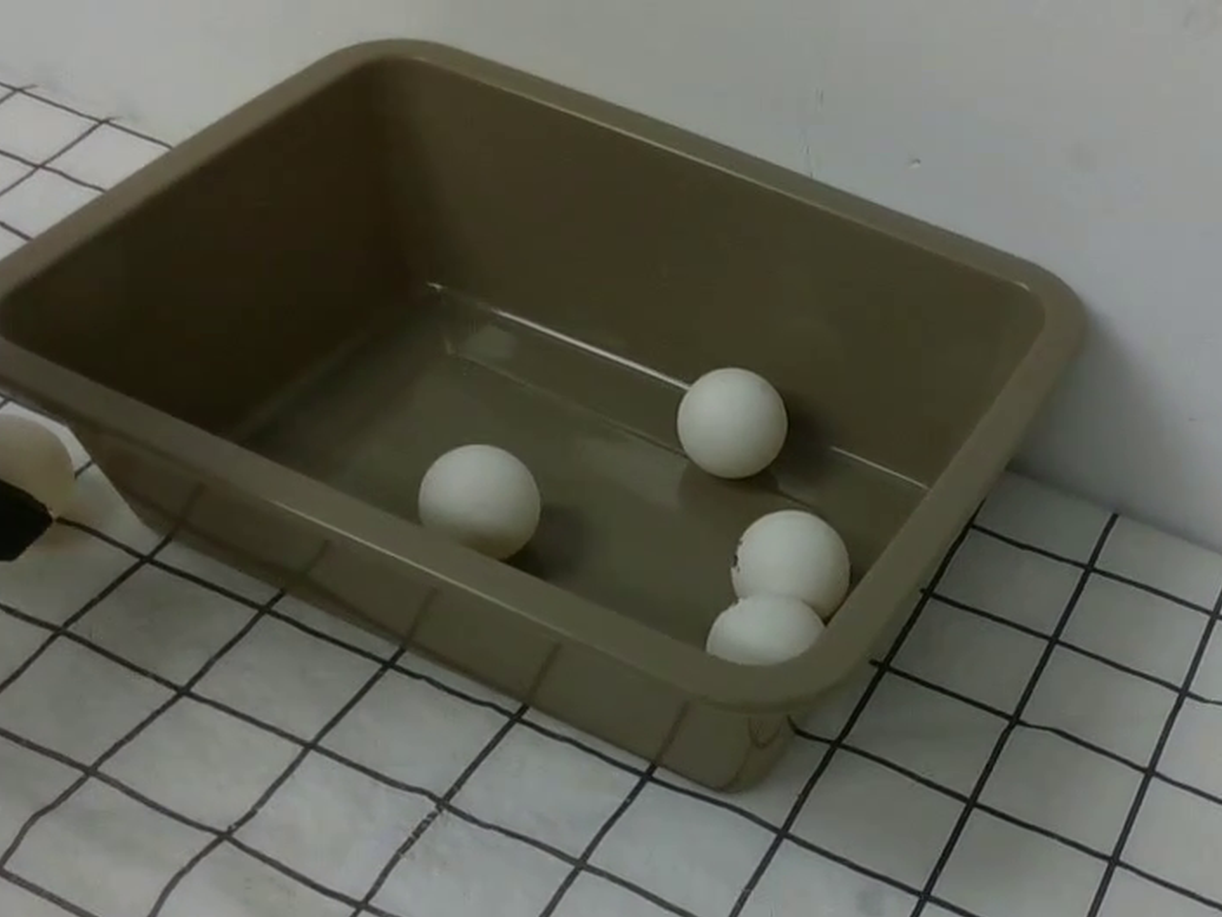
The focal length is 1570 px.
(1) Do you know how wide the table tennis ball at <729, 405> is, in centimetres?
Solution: 4.0 cm.
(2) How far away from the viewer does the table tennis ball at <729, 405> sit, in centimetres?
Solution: 56.7 cm.
